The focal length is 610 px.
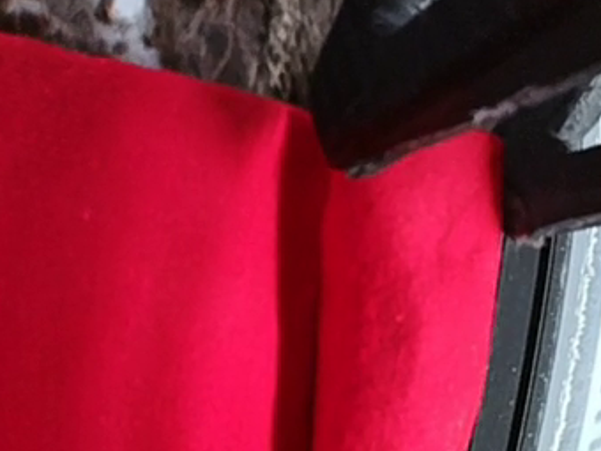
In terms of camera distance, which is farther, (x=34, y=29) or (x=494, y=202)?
(x=494, y=202)

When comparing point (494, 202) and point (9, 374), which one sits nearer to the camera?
point (9, 374)

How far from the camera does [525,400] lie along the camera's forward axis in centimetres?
15.0

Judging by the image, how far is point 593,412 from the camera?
0.593 feet

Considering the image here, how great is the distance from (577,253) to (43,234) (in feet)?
0.476

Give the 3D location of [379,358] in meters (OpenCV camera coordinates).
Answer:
(0.010, 0.017, 0.074)

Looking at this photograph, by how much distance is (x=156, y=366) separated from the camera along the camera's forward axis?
0.223ft

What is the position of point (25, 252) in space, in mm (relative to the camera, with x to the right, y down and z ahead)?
(-28, 3, 57)

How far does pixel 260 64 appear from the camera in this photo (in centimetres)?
8.2

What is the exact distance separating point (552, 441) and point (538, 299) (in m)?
0.045

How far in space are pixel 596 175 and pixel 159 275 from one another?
0.056 m

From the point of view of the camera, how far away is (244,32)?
8.0 centimetres

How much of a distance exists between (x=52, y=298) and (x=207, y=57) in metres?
0.036

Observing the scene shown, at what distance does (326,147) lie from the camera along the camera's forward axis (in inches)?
2.70

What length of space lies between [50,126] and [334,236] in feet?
0.122

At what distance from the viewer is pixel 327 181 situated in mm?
83

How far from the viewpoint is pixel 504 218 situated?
3.31 inches

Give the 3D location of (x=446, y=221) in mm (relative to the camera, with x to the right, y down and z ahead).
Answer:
(19, 0, 77)

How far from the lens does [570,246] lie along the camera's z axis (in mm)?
158
